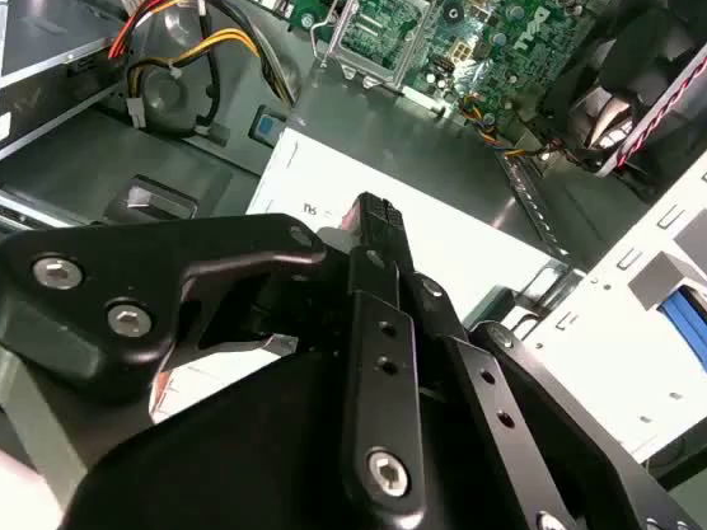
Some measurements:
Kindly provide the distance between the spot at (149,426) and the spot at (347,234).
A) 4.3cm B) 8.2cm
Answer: B
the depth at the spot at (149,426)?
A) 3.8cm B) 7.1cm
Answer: B
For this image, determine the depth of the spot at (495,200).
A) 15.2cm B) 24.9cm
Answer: B
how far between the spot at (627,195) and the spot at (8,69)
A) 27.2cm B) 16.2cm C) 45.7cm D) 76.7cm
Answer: A
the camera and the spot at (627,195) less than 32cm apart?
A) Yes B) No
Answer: A
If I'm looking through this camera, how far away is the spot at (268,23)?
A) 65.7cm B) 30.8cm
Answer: B
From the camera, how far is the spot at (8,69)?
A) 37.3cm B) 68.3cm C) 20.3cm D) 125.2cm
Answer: C
